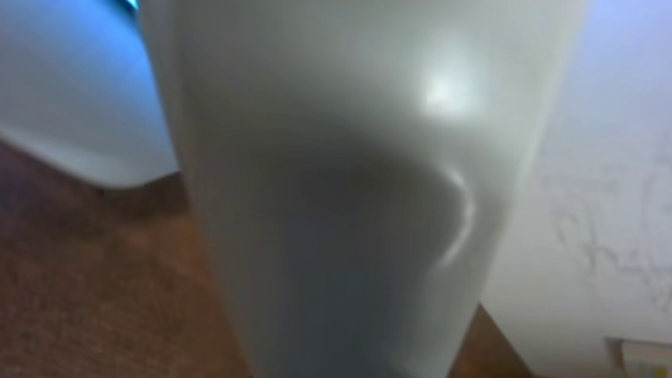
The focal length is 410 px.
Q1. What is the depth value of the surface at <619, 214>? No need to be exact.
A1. ~29 cm.

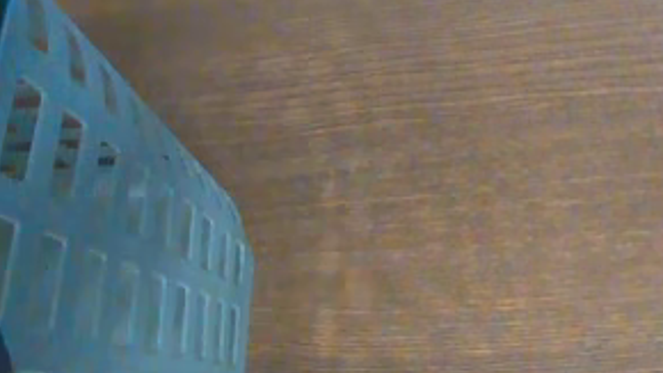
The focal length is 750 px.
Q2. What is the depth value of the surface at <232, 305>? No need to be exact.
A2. ~40 cm.

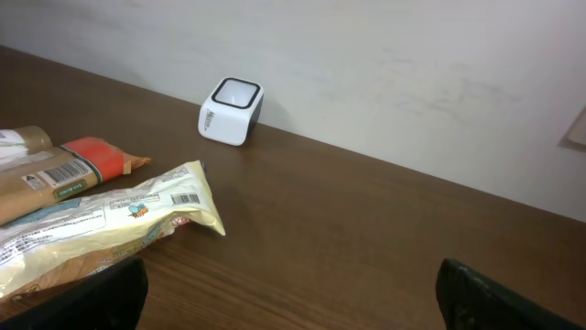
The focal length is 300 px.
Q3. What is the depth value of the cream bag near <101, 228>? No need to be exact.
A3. ~25 cm.

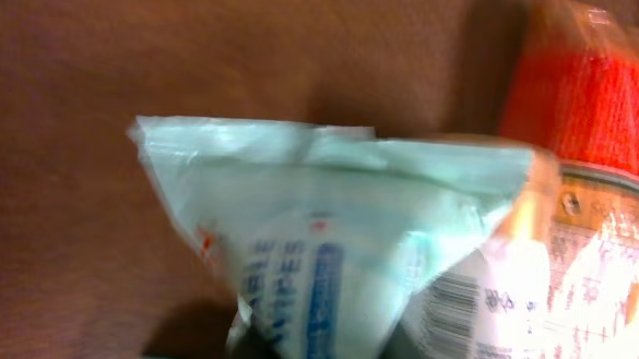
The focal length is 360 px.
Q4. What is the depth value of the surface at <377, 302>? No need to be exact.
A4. ~7 cm.

